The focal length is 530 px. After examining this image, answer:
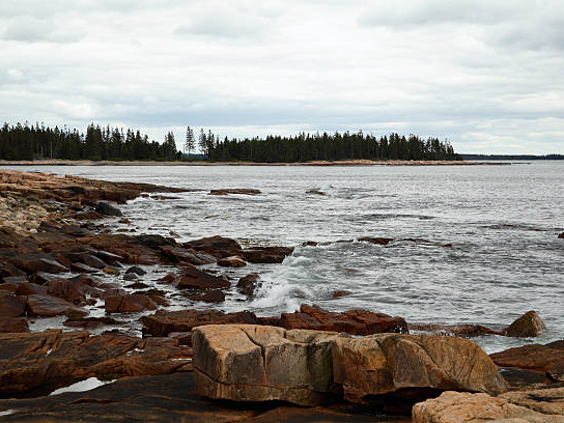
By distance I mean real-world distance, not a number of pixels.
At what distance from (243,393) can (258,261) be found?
13.3 metres

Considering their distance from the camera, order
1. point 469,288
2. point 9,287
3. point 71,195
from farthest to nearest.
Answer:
point 71,195 → point 469,288 → point 9,287

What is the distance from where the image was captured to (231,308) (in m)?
12.7

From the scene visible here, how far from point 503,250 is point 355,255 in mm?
6537

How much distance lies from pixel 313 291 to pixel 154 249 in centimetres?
742

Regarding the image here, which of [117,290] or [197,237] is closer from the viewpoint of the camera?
[117,290]

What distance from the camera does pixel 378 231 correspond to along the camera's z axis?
27.8m

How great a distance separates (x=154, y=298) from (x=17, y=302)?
294 cm

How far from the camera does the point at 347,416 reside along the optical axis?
5.61 meters

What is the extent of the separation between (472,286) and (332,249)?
24.1ft

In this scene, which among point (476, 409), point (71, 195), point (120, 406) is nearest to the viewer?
point (476, 409)

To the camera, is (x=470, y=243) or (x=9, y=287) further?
(x=470, y=243)

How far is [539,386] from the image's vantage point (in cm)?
627

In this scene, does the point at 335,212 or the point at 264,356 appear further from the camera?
the point at 335,212

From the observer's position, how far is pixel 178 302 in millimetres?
12973

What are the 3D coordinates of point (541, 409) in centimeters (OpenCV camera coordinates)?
(222, 169, 450)

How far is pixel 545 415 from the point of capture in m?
4.35

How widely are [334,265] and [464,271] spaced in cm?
437

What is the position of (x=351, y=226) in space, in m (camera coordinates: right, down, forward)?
(4.02, 0.87, 30.40)

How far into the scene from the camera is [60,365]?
7.36 metres

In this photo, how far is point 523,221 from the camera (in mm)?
33107

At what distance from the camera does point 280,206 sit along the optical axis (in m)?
42.6

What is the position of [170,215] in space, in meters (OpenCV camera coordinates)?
(-7.35, 0.24, 35.07)
